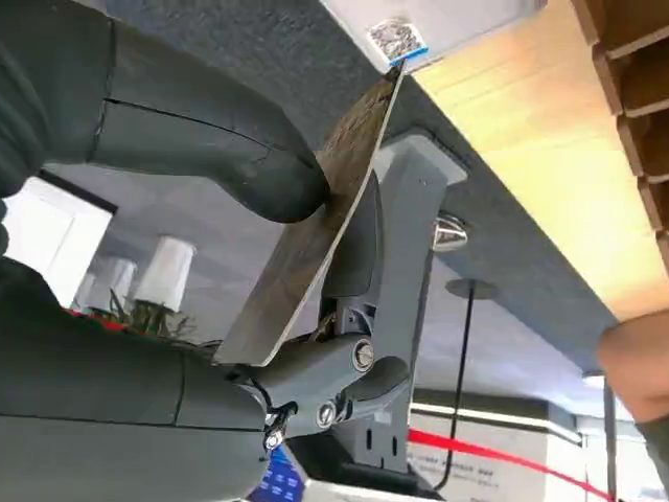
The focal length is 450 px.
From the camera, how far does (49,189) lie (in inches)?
96.97

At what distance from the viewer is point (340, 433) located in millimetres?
1166

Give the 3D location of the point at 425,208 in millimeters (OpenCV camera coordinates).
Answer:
(308, -143, 1546)

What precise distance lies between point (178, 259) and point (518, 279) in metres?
2.078

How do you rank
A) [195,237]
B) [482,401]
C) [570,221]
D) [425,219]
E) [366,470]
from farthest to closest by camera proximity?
[482,401], [195,237], [425,219], [366,470], [570,221]

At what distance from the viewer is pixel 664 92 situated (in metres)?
0.148

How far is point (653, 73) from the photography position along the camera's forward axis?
15.4 cm

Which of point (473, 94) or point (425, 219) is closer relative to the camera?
point (473, 94)

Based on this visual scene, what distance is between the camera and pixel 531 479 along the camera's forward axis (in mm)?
4863

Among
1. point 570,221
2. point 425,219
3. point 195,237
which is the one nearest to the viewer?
point 570,221

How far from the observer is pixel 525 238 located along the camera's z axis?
200.6 centimetres

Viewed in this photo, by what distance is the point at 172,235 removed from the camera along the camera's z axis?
113.90 inches

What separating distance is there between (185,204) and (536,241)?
1.755 metres

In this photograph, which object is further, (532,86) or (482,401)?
(482,401)

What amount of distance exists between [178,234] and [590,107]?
2.820 metres

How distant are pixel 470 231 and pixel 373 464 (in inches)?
47.55

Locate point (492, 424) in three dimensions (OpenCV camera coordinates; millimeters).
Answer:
(1829, 2004, 5272)

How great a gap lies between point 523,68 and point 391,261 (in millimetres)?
1147

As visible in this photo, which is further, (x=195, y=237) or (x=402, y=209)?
(x=195, y=237)

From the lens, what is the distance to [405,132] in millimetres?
1540

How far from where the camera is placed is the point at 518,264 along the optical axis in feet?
7.374

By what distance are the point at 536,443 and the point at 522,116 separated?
5668 mm

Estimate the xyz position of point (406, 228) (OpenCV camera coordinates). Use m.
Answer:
(0.229, -0.072, 1.468)
